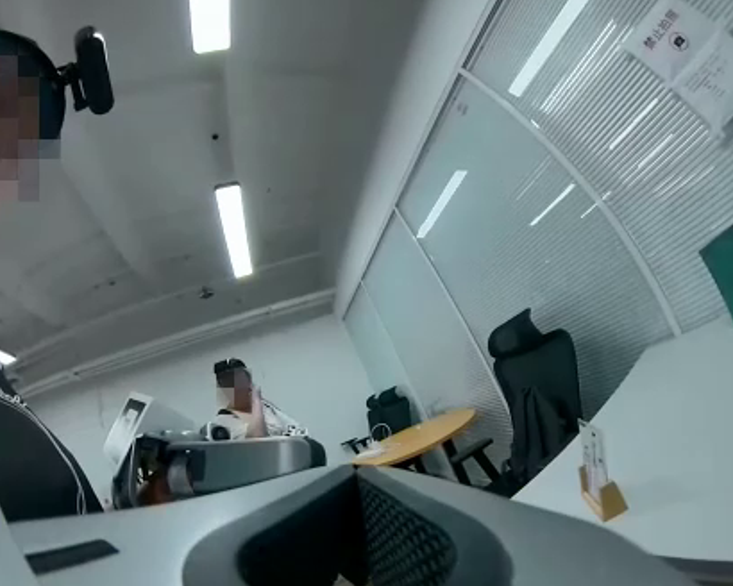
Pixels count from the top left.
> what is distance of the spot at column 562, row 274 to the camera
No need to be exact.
~1.2 m
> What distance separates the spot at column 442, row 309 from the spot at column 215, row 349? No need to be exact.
~3.3 m
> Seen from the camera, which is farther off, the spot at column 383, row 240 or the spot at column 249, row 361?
The spot at column 249, row 361
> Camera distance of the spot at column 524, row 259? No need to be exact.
~1.3 m
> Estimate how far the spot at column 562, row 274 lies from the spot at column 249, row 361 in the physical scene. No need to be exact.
~3.8 m
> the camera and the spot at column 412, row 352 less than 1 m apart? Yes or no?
No
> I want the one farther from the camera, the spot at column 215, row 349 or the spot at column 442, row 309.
The spot at column 215, row 349
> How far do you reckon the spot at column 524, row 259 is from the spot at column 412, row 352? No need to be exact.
~1.5 m
